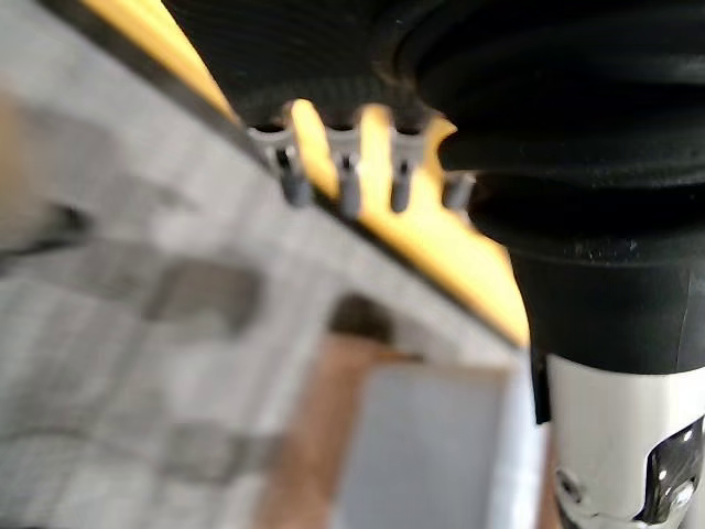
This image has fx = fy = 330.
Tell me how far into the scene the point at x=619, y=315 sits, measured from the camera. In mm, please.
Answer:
Looks like 63 mm.
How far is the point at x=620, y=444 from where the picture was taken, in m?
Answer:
0.08 m, roughly.
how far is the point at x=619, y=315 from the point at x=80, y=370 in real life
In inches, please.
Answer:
Roughly 24 in.
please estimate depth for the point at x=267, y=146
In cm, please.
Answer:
Somewhere near 12 cm.
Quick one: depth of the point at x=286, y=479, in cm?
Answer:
I'd estimate 60 cm.
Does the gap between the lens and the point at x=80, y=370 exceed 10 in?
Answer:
yes
